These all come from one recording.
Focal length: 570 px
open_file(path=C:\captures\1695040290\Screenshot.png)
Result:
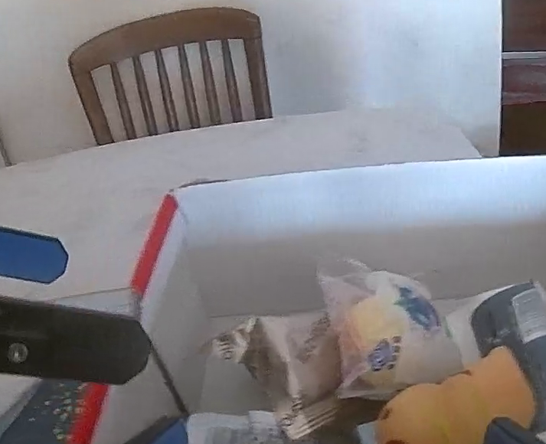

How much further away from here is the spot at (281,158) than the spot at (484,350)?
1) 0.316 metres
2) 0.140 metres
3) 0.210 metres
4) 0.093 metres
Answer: 1) 0.316 metres
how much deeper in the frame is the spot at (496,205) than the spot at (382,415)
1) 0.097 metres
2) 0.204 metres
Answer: 1) 0.097 metres
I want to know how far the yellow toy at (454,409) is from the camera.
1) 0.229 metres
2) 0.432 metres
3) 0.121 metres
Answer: 1) 0.229 metres
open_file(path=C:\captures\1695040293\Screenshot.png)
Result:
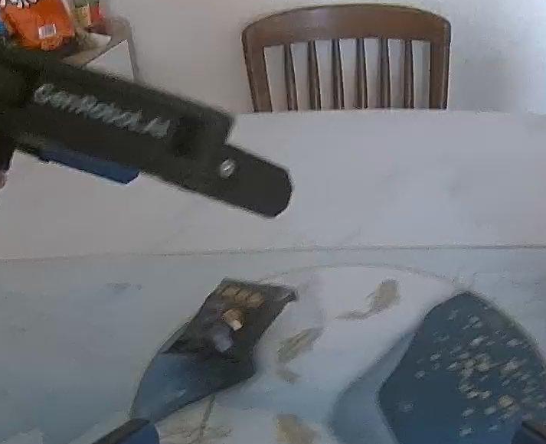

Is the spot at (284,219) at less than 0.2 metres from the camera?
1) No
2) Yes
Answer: 1) No
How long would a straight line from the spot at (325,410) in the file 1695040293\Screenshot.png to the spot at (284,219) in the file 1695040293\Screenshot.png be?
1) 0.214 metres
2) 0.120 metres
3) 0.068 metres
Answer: 1) 0.214 metres
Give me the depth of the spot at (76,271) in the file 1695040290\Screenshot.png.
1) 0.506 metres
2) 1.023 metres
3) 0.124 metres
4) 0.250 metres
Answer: 1) 0.506 metres
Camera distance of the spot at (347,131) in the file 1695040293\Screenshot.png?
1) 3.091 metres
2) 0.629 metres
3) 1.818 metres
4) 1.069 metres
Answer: 2) 0.629 metres
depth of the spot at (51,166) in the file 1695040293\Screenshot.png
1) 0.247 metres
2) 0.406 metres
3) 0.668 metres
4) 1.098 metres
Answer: 3) 0.668 metres
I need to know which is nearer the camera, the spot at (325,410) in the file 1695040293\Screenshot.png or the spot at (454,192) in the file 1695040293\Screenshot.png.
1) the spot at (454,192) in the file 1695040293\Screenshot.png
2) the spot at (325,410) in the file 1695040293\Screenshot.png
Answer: 2) the spot at (325,410) in the file 1695040293\Screenshot.png
